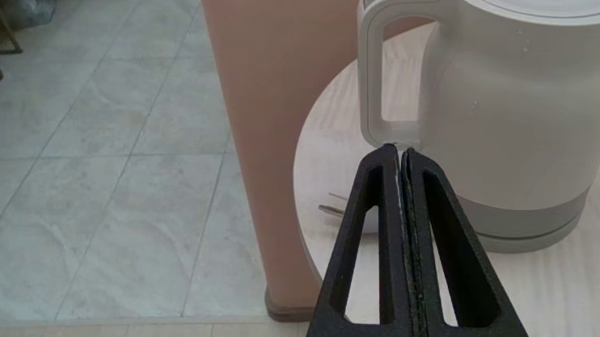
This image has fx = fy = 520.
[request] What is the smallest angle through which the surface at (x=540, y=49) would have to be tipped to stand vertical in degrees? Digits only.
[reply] 2
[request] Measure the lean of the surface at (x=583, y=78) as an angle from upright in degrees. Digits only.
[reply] 16
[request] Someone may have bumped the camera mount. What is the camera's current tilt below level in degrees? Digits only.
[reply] 42
